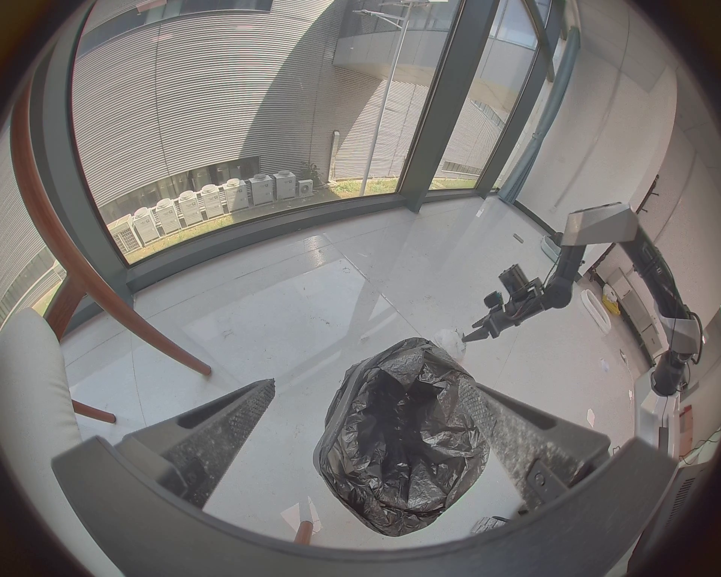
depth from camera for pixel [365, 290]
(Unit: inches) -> 27.8 inches.
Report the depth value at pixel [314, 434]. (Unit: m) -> 0.378 metres.
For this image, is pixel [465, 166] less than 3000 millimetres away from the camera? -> Yes.
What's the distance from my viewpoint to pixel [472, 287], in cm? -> 86.8 centimetres.
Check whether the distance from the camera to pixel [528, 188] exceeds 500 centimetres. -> No.
